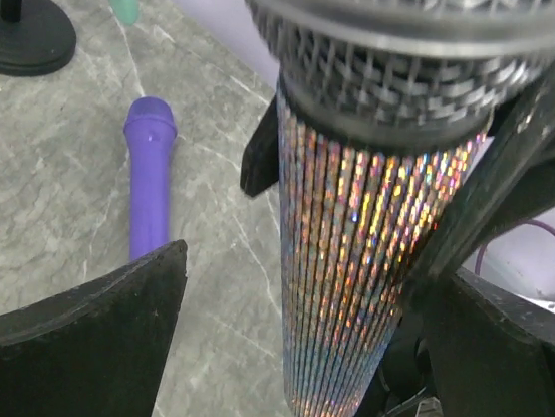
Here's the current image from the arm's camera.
Q1. How far away from the viewer does pixel (97, 11) sit?
A1. Roughly 52 centimeters.

Q2. How far away from the viewer does pixel (0, 233) sit?
A2. Roughly 36 centimeters.

Q3. How far away from the viewer does pixel (243, 240) sit?
A3. Roughly 46 centimeters.

Q4. How far away from the viewer does pixel (170, 258) sit?
A4. Roughly 14 centimeters.

Q5. How far away from the viewer does pixel (482, 353) sit?
A5. Roughly 9 centimeters.

Q6. How far away from the viewer does pixel (181, 296) sit?
A6. Roughly 15 centimeters.

